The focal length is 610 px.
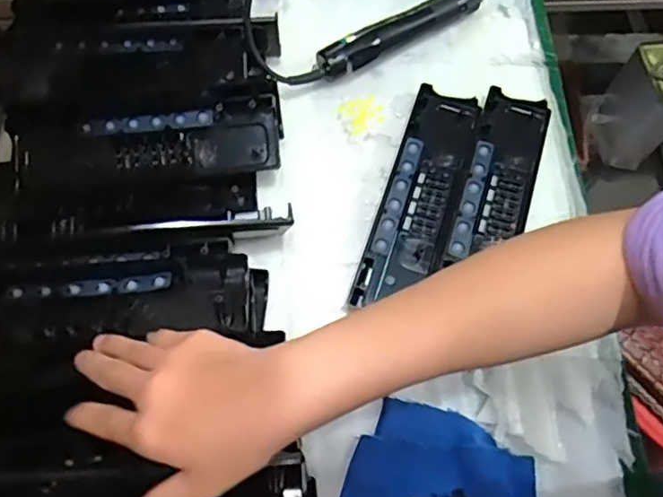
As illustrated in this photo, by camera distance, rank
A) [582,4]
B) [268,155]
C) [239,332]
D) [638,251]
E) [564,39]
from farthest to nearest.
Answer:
1. [564,39]
2. [582,4]
3. [268,155]
4. [239,332]
5. [638,251]

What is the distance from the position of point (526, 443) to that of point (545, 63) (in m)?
0.395

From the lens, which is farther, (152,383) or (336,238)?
(336,238)

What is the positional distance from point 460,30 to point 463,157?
154 millimetres

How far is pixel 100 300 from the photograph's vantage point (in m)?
0.475

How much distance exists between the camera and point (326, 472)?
514 mm

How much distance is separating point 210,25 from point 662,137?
1.203 metres

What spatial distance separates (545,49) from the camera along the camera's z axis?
655 mm

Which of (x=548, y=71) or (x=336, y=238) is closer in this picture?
(x=336, y=238)

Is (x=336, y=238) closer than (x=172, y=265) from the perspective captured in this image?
No

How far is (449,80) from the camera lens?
2.138 ft

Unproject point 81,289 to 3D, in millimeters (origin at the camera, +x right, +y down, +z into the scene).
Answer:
(-195, 30, 485)

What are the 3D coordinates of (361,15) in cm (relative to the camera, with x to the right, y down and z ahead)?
(3.5, -27.7, 70.2)

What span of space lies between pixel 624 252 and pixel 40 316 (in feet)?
1.336

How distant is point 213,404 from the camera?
359 millimetres

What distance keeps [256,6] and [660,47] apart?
3.141 ft

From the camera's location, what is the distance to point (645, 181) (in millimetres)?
1446

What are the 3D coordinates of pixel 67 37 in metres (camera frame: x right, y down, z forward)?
(-0.250, -0.201, 0.564)

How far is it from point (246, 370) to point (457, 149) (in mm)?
349

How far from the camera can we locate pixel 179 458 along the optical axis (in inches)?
14.11

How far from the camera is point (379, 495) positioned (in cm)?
51.0

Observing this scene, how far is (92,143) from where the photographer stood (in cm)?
57.3

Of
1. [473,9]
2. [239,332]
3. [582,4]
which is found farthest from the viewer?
[582,4]
